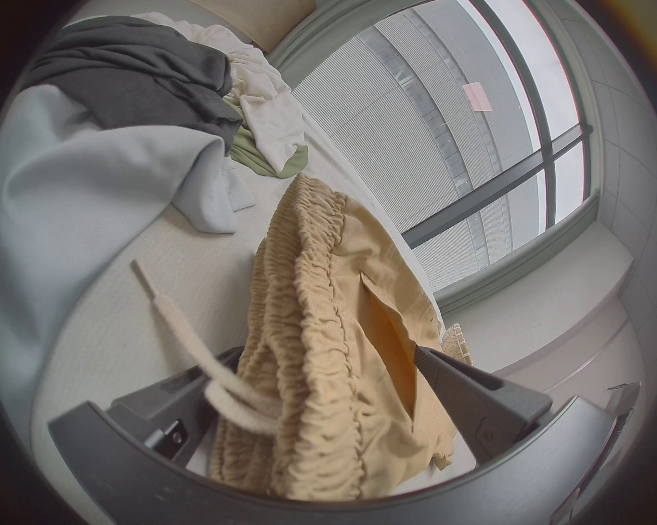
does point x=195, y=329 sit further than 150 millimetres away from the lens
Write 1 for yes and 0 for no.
0

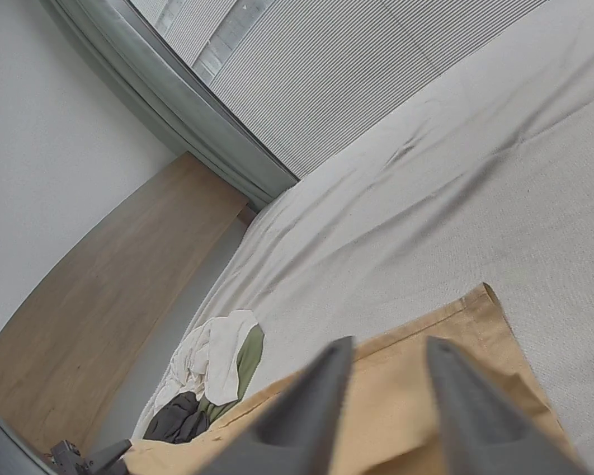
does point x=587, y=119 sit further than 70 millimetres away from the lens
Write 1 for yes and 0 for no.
1

